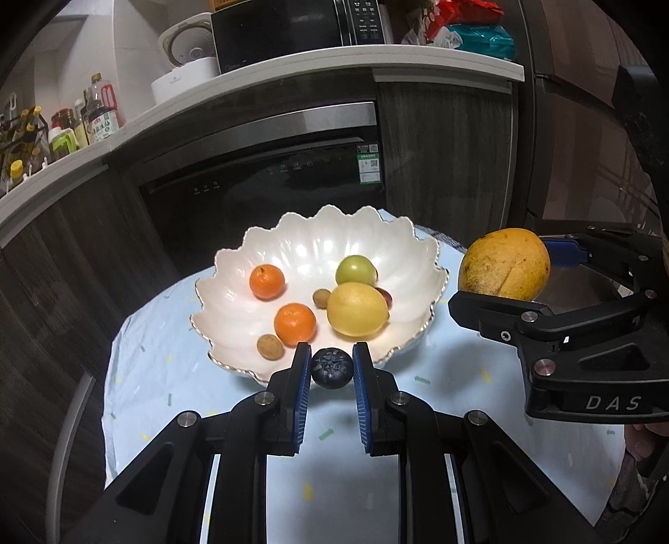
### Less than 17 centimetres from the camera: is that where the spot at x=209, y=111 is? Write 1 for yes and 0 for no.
0

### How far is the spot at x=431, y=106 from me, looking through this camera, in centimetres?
39.4 centimetres

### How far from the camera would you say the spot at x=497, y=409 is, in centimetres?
18.1 centimetres

